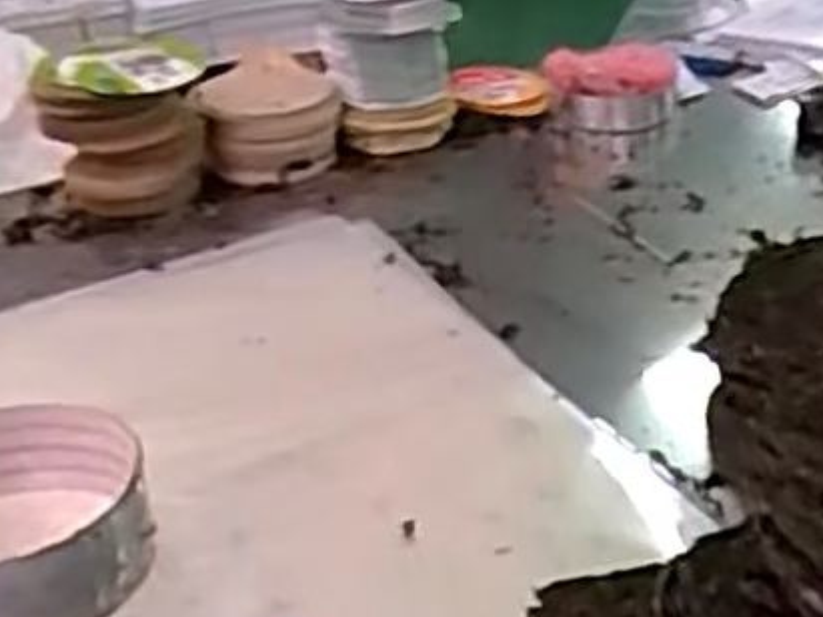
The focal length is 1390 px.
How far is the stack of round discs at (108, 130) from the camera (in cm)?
157.0
